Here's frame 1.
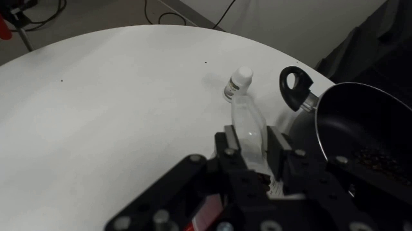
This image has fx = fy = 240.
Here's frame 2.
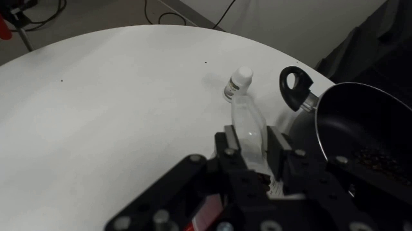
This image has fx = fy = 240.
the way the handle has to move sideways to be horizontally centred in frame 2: left.
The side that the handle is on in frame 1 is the right.
